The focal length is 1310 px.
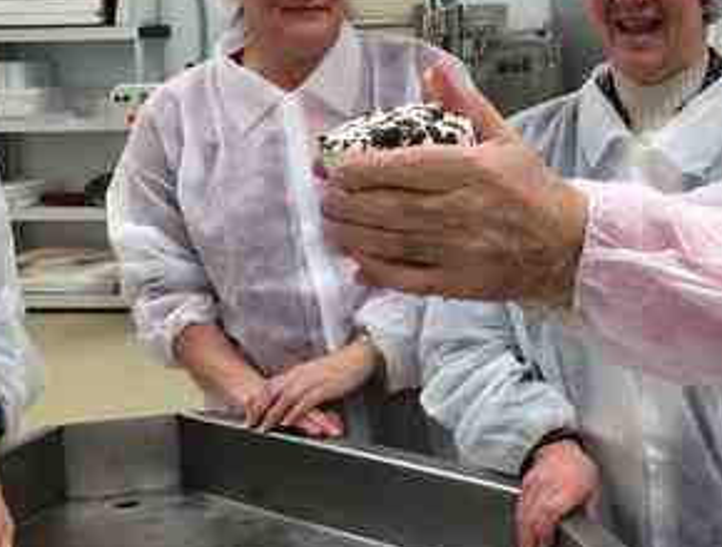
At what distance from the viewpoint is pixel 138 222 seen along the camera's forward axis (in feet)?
6.98

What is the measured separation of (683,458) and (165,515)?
672 mm

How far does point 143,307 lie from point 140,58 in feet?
11.9

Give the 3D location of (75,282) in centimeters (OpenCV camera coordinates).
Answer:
(-120, 4, 562)

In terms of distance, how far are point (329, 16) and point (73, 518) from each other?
85 centimetres

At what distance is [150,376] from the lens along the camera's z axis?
4.85 meters

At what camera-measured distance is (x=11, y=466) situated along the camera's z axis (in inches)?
66.5

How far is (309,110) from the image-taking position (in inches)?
80.8

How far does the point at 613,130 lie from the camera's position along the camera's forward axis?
68.9 inches

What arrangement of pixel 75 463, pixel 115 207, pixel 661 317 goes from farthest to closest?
pixel 115 207, pixel 75 463, pixel 661 317

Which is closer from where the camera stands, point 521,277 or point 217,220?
point 521,277

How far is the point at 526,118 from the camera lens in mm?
1883

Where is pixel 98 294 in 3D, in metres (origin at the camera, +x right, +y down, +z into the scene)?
(-1.11, 0.09, 5.64)

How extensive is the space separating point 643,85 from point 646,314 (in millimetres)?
964

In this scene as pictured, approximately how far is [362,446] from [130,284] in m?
0.62

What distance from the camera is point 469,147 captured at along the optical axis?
2.86ft

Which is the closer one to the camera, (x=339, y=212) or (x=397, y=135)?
(x=339, y=212)

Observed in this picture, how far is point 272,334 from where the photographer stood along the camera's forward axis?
204cm

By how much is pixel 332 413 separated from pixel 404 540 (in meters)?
0.33

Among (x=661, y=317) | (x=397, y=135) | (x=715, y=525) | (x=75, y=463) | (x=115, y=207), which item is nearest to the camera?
(x=661, y=317)

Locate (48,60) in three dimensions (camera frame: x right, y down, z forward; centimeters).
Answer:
(-139, -95, 590)

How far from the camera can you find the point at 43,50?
5924 mm

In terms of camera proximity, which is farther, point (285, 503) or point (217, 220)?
point (217, 220)
